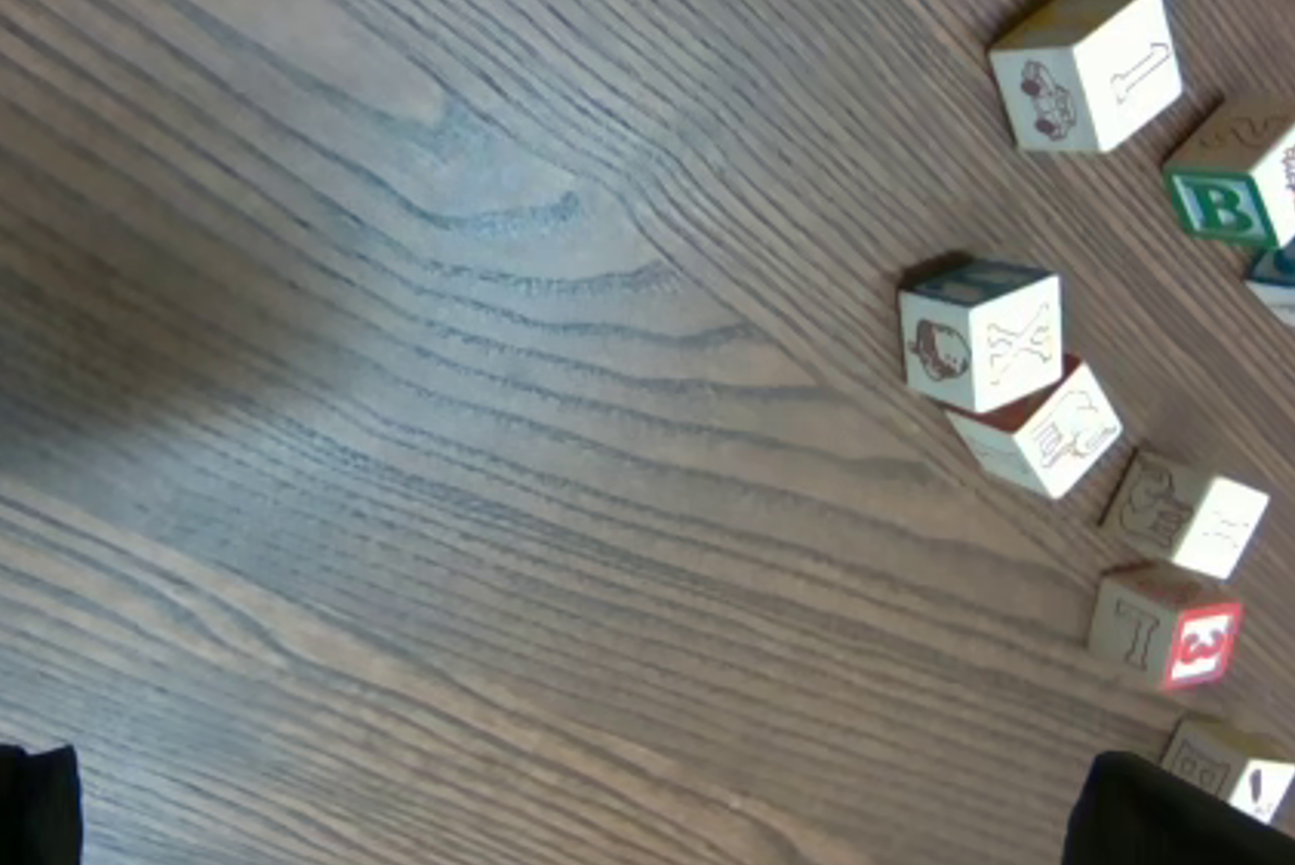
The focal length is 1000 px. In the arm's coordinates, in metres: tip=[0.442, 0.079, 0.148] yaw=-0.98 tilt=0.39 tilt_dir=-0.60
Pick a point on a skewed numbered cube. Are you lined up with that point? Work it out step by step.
Skewed numbered cube: at (1090, 69)
Spot straight below the gripper: (295, 401)
Error right in the image ≈ 0.194 m
Error up in the image ≈ 0.077 m
Image right, in the arm's axes = (cos(yaw), sin(yaw)) = (cos(-0.98), sin(-0.98)) = (0.557, -0.830)
Image up, in the arm's axes = (-sin(yaw), cos(yaw)) = (0.830, 0.557)
Move = error right × image right + error up × image up = 0.194 × (0.557, -0.830) + 0.077 × (0.830, 0.557) = (0.172, -0.118) m
Target = tip + move = (0.442, 0.079) + (0.172, -0.118) = (0.614, -0.039) m
Distance to move = √(0.172² + (-0.118)²) = 0.209 m
Lined up (within 0.02 m)? 0.209 ≥ 0.02, so no
